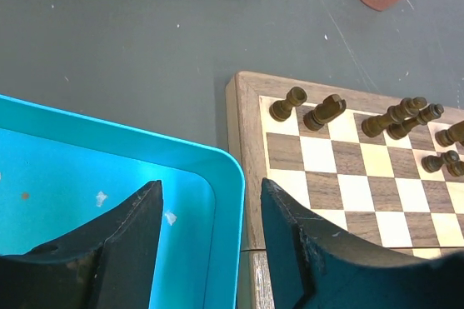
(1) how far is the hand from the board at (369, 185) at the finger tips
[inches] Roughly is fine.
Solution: 7
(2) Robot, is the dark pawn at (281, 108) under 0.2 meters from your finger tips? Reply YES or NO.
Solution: YES.
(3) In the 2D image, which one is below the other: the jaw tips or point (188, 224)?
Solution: Point (188, 224).
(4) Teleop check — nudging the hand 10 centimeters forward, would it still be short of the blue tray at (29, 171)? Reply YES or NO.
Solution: NO.
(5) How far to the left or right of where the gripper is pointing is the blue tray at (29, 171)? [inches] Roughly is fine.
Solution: 5 to the left
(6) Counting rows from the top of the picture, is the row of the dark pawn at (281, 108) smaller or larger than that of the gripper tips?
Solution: Smaller.
